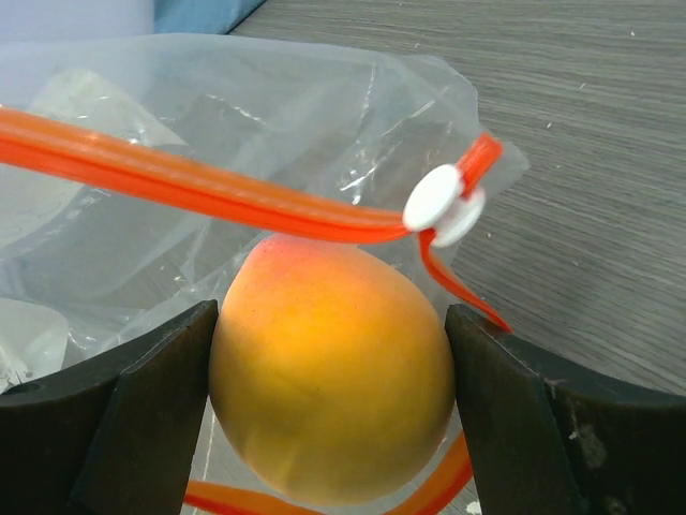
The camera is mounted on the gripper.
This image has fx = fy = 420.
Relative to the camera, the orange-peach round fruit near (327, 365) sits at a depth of 10.5 centimeters.
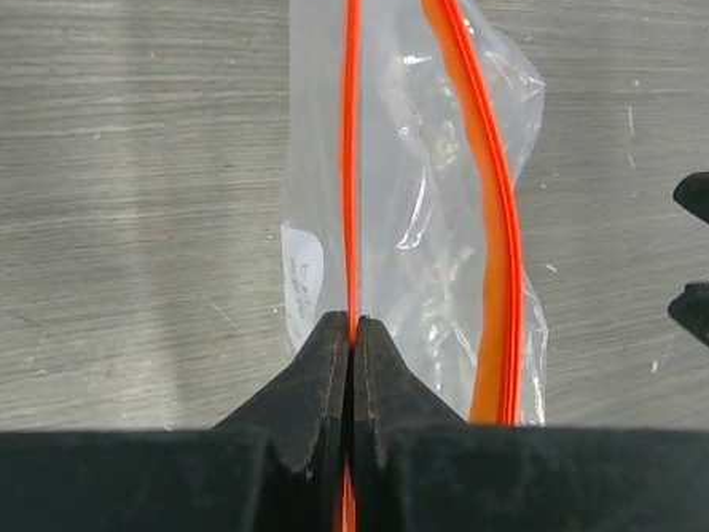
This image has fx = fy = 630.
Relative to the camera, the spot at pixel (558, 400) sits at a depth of 39.5 centimeters.
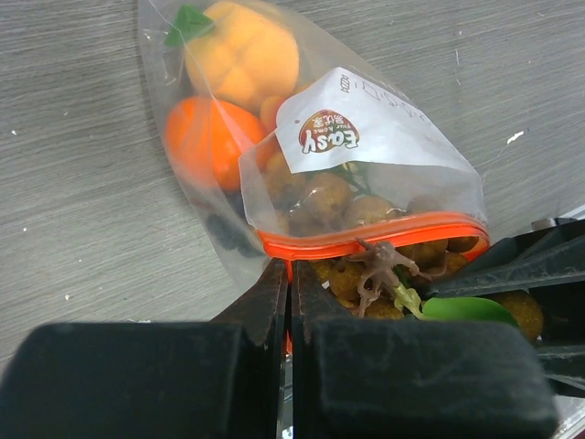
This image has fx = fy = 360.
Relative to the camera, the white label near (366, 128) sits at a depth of 15.9 centimeters.
